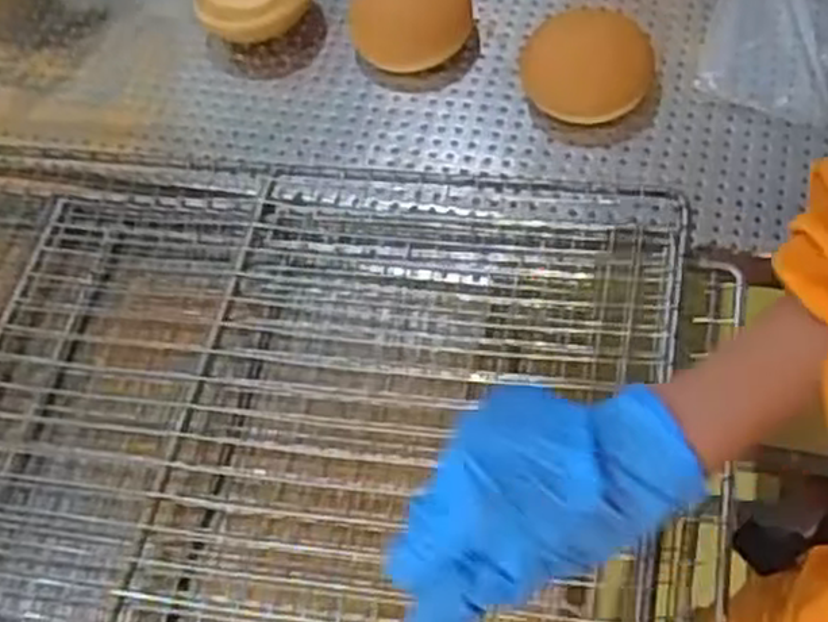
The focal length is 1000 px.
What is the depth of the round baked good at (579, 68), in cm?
75.8
